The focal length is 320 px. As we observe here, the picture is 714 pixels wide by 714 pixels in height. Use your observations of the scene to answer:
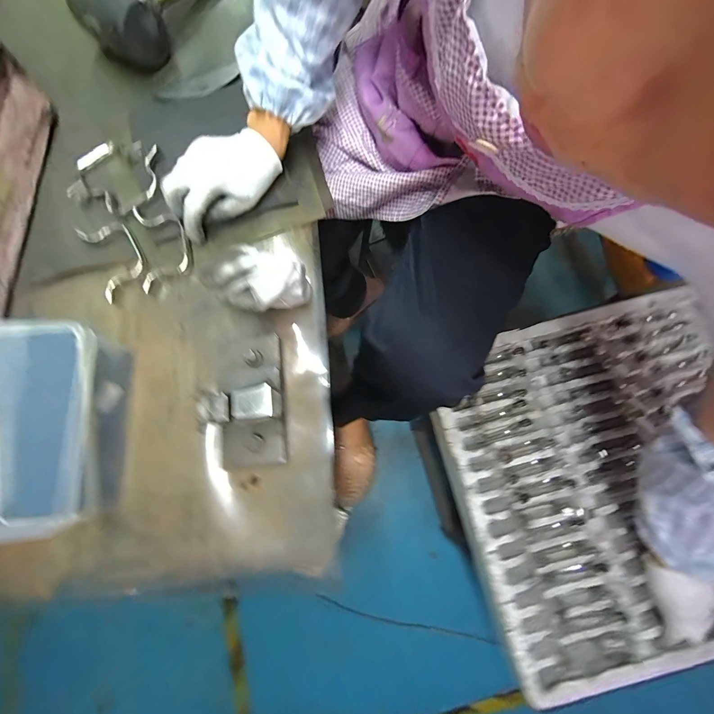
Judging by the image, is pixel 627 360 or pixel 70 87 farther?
pixel 627 360

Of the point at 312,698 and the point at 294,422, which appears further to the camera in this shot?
the point at 312,698

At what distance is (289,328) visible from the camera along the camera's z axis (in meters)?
0.363

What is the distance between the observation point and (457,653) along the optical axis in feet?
3.308

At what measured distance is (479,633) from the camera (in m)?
0.920

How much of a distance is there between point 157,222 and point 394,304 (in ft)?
0.965

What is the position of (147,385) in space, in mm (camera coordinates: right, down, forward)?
(-225, 31, 347)

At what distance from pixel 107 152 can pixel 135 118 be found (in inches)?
2.27

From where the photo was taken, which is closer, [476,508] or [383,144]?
[383,144]

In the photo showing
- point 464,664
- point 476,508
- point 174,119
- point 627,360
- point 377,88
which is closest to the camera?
point 377,88

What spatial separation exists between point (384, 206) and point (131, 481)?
44.8 cm

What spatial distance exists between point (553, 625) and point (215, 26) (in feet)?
3.453

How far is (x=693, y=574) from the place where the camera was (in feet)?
1.354

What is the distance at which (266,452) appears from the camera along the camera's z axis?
315 mm

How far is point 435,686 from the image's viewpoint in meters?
0.976

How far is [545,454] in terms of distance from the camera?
564 millimetres

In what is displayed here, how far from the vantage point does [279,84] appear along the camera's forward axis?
1.071 ft

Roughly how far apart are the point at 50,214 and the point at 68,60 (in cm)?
27.2

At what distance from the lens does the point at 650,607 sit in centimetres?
48.4

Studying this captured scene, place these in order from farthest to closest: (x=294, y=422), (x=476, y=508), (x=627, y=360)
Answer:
(x=627, y=360) > (x=476, y=508) > (x=294, y=422)

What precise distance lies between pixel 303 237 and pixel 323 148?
5.90 inches

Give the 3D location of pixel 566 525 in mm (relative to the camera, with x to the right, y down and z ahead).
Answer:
(355, 286, 548)

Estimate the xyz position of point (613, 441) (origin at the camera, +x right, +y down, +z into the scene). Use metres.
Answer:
(0.457, 0.151, 0.576)
